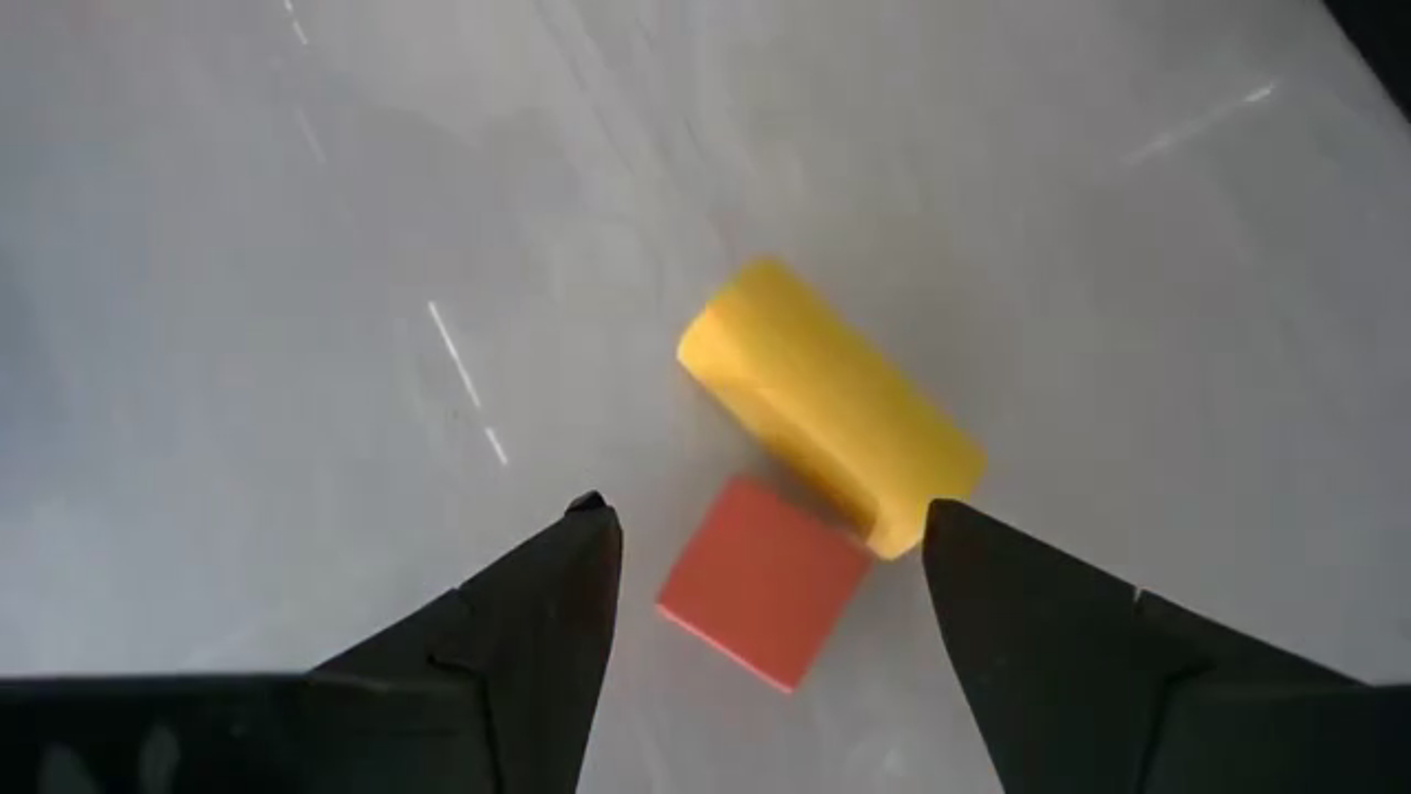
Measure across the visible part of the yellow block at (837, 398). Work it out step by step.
True size: about 2.7 cm
Edge pixels: (781, 457), (879, 356)
Apparent size = sqrt((879 - 781)^2 + (457 - 356)^2) = 141 px
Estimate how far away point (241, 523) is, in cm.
15.2
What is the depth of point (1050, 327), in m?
0.154
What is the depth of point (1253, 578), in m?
0.147
